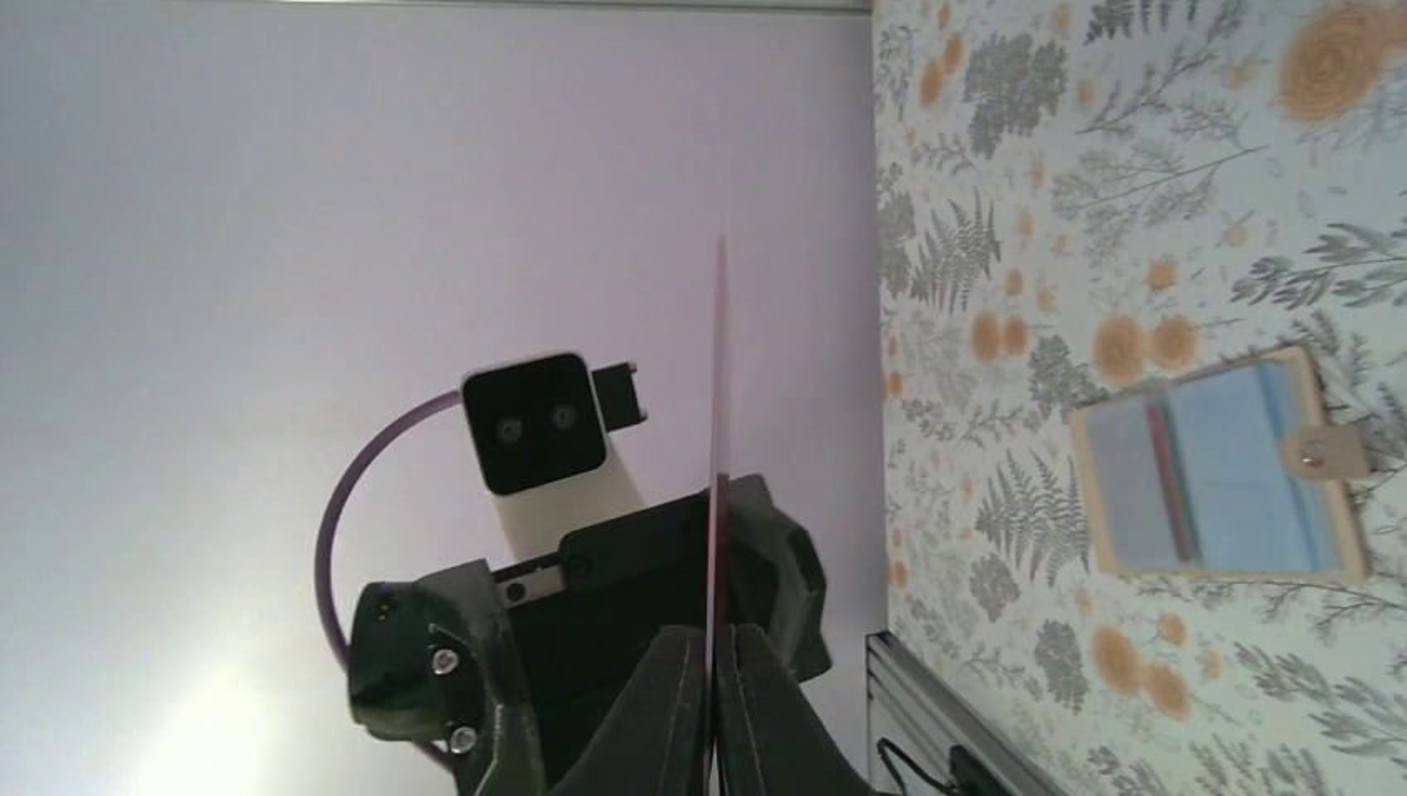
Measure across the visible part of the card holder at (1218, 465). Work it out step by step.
True size: about 10.3 cm
Edges: (1204, 370), (1244, 577)
Size in pixels = sqrt((1244 - 1204)^2 + (577 - 370)^2) = 211 px
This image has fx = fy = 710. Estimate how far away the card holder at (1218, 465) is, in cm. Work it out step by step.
Distance = focal length * true size / size in pixels = 710 * 10.3 / 211 = 34.7 cm
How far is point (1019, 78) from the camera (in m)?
0.51
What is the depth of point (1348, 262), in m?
0.30
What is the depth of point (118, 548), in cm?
70.3
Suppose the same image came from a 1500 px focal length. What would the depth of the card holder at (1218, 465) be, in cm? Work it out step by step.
Distance = focal length * true size / size in pixels = 1500 * 10.3 / 211 = 73.2 cm
